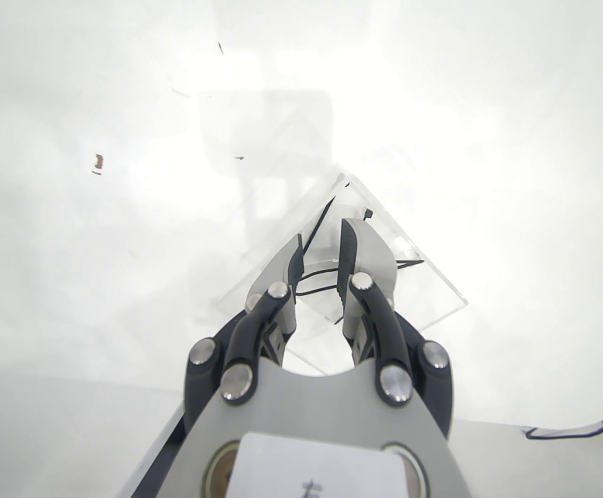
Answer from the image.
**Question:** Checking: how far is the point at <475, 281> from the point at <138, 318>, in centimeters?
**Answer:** approx. 26.5 cm

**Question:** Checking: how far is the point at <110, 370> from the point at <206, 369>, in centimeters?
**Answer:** approx. 22.3 cm

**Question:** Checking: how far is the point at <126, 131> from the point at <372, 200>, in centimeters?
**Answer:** approx. 13.9 cm

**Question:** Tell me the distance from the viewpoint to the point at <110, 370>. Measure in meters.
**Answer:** approx. 0.194 m

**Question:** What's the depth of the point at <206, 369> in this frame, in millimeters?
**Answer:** approx. 65 mm

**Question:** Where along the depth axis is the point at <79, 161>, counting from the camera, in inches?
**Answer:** approx. 4.5 in

